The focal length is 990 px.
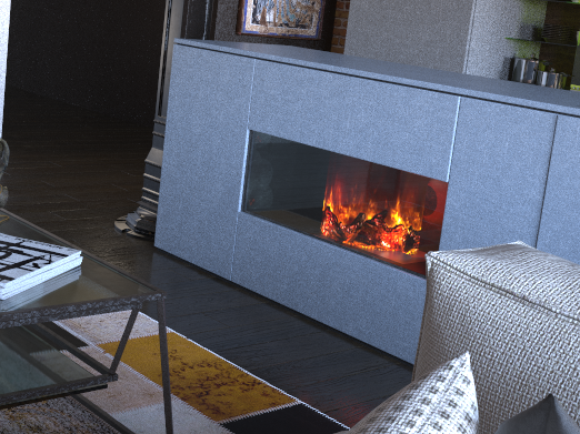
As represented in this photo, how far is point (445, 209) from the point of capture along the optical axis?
2.84m

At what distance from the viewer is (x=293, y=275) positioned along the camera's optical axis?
10.9 ft

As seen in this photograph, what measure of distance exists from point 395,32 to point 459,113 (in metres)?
3.24

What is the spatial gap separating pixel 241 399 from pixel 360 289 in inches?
26.7

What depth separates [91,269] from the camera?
2.14 meters

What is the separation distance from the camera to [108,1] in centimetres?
744

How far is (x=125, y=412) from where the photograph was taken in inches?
94.4

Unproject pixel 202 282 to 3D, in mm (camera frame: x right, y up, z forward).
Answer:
(-315, -235, 3552)

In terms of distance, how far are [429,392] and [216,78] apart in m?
2.87

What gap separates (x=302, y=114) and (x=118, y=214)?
1.46m

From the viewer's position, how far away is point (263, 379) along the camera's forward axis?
2.74 metres

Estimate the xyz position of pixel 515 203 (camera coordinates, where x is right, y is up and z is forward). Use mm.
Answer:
(598, 37, 2672)

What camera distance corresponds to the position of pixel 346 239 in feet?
10.3

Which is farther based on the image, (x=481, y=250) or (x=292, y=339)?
(x=292, y=339)

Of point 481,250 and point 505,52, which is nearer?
point 481,250

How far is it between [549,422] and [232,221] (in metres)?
2.86

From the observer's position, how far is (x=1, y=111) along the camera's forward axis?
18.4ft

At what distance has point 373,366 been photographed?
9.66ft

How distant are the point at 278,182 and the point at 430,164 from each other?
26.5 inches

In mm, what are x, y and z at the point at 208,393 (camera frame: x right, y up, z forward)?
(-213, -457, 2574)

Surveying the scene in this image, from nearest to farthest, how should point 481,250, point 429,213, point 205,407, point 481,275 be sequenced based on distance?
point 481,275 < point 481,250 < point 205,407 < point 429,213

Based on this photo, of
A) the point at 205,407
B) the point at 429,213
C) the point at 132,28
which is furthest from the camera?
the point at 132,28

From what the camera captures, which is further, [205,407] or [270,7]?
[270,7]
